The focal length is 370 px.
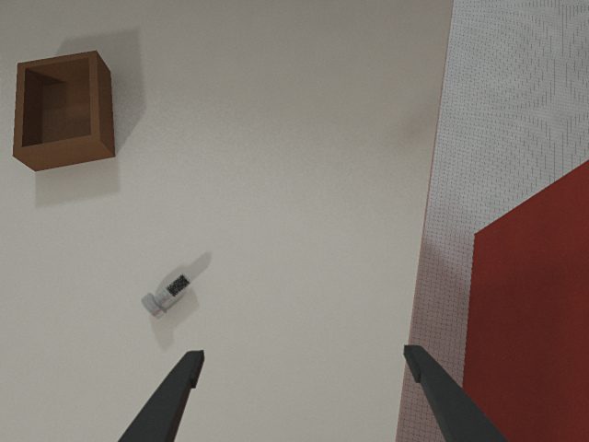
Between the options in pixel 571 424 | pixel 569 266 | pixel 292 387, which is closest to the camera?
pixel 292 387

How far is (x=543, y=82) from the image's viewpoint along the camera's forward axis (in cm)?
119.2

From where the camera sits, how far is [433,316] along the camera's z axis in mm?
948

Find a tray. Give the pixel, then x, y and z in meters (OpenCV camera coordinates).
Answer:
(63, 111), at (-0.201, -0.095, 0.320)

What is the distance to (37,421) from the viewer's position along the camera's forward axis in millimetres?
243

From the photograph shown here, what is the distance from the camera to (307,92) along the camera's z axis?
329mm

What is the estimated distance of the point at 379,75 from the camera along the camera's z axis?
1.100ft

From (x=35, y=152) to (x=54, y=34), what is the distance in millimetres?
149

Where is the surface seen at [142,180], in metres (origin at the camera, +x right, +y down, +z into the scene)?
(-0.125, -0.033, 0.301)

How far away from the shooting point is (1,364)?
254mm

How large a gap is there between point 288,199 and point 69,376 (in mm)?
199

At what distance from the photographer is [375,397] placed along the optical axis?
24.7 centimetres

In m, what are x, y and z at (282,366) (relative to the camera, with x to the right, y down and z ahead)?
(-0.009, 0.101, 0.253)

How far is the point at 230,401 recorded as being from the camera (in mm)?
246

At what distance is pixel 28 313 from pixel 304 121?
259 millimetres

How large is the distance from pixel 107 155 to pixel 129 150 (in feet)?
0.057

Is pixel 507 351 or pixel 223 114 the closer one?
pixel 223 114

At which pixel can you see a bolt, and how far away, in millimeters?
(164, 296), 255 millimeters

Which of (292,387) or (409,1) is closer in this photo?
(292,387)
